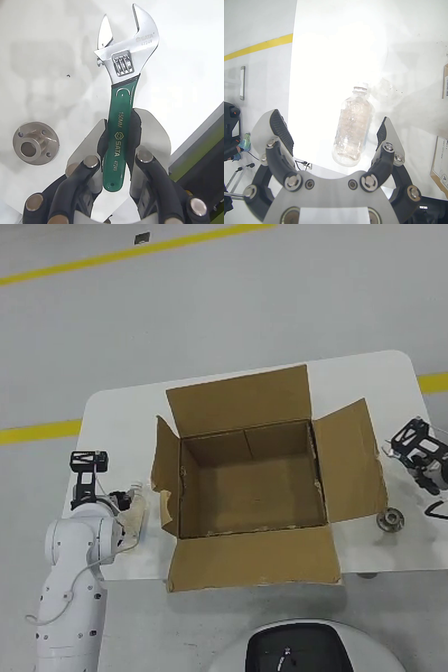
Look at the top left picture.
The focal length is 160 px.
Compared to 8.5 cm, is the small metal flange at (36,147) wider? No.
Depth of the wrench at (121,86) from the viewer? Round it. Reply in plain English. From the viewpoint of this photo, the wrench at (121,86) is 11 cm away.
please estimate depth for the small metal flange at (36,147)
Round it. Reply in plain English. The small metal flange at (36,147) appears at a camera distance of 18 cm.
